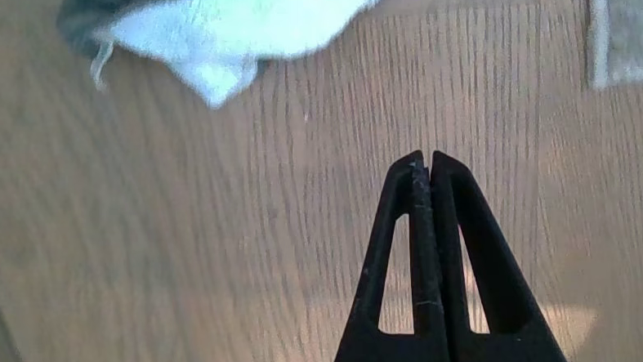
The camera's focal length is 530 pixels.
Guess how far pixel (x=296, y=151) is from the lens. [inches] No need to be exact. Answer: 13 in
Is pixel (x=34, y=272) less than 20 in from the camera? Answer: yes
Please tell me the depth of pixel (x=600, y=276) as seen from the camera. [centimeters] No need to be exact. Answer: 36 cm
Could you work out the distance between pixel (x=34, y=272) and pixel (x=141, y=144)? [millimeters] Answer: 120 mm
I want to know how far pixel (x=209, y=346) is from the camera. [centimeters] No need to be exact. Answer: 39 cm
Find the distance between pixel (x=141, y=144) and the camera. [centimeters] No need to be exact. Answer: 34 cm
